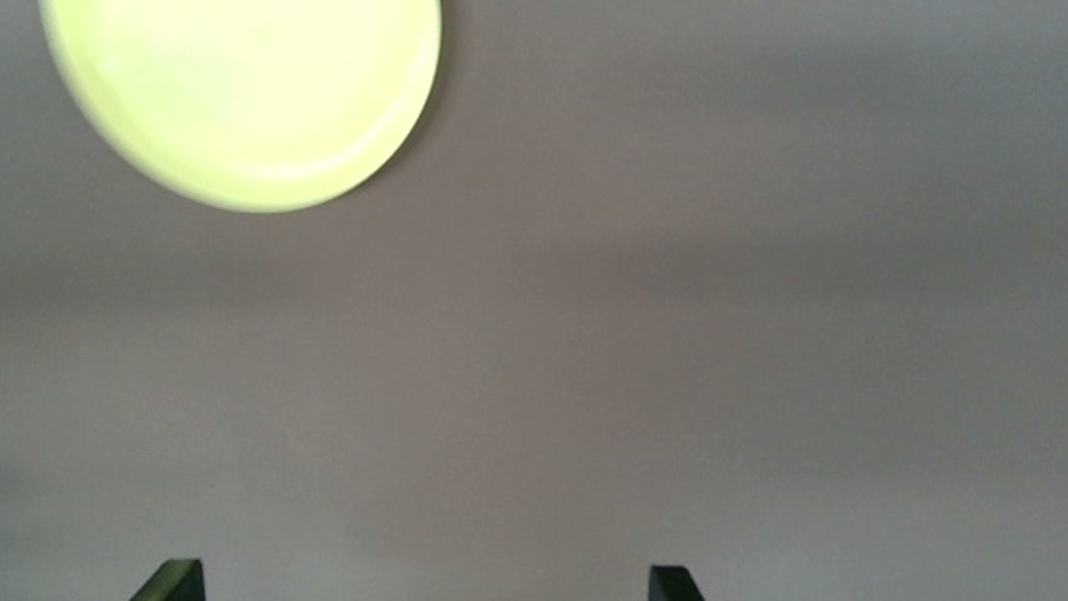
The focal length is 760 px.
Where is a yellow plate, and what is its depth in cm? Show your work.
Pixel: (240, 18)
Opposite edges: (45, 25), (441, 25)
Span in the image = 441 - 45 = 396 px
Real span ≈ 18.9 cm
Distance from the camera = focal length * real span / span in the image = 760 * 18.9 / 396 = 36.3 cm
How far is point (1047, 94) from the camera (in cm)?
38.9
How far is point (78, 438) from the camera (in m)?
0.489
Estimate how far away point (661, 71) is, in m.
0.384
